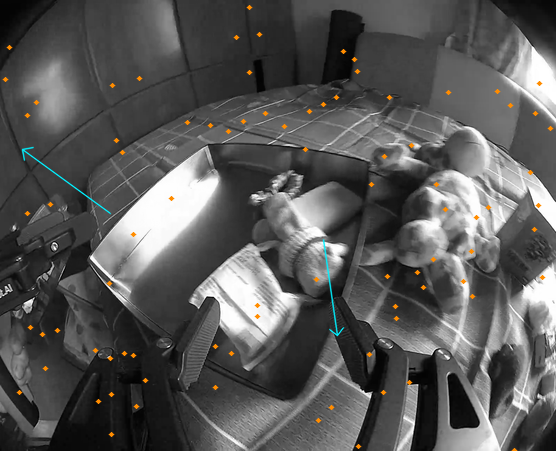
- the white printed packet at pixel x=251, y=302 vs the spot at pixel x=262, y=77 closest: white printed packet at pixel x=251, y=302
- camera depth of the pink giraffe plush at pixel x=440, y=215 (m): 0.156
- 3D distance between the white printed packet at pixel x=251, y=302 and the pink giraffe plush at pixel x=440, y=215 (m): 0.185
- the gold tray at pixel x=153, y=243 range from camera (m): 0.256
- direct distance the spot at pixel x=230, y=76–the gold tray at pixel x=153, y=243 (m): 0.972
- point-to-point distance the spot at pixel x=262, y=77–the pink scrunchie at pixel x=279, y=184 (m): 1.034
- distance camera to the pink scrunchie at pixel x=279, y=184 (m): 0.280
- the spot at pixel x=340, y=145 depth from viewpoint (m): 0.384
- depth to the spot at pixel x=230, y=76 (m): 0.855
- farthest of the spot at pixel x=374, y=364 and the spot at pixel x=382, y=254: spot at pixel x=382, y=254
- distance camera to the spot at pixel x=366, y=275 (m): 0.204
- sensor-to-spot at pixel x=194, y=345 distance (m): 0.073
